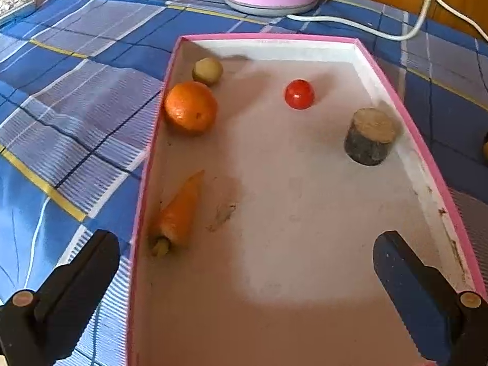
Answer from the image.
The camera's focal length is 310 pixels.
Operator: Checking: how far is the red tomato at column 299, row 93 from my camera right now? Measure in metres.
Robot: about 0.248m
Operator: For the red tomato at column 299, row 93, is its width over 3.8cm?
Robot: no
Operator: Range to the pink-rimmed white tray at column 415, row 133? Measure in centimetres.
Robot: about 20.8cm
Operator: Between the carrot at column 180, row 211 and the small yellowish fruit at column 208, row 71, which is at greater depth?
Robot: the small yellowish fruit
